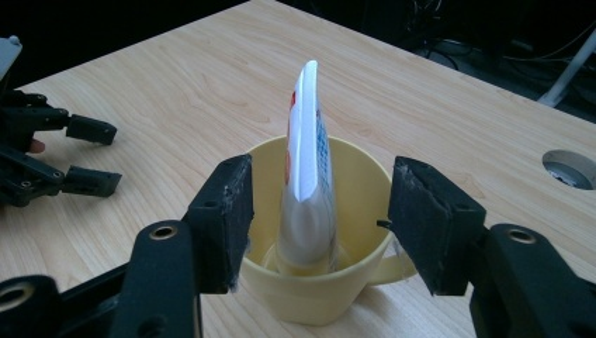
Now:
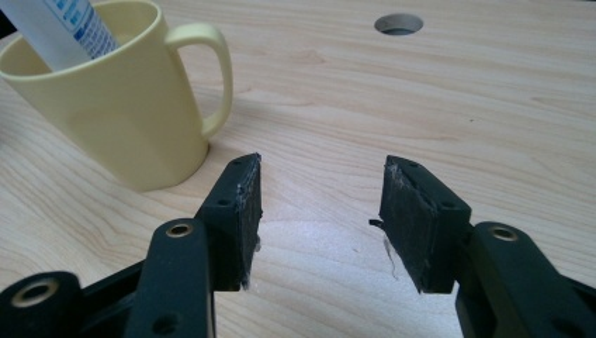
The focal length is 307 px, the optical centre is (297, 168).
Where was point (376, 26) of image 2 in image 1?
[543, 160]
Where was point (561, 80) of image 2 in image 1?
out of view
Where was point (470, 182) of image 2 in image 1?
out of view
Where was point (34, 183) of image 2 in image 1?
hidden
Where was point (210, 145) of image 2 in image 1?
hidden
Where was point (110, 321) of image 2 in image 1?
on the gripper
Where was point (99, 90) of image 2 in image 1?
[324, 289]
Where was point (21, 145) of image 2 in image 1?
[153, 197]
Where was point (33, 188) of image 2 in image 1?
hidden
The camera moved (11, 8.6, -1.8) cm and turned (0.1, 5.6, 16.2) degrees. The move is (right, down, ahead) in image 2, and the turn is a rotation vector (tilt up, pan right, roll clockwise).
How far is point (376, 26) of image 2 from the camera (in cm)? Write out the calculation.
Match in image 1: (543, 160)
Lens distortion: small
Without the rotation = (543, 160) rotated by (-0.1, -5.6, -16.2) degrees = (487, 101)
Disparity in x = 487 - 376 = 111 px
Pixels from centre = 487 - 297 = 190 px
Depth = (focal length * move right - pixels from centre * move ahead) / disparity = (307 * 11 - 190 * (-1.8)) / 111 = (3377 - (-342)) / 111 = 3719 / 111 = 33.5 cm
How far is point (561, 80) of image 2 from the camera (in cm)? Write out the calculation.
Match in image 1: out of view, so can't triangulate
Depth ~ 23.3 cm
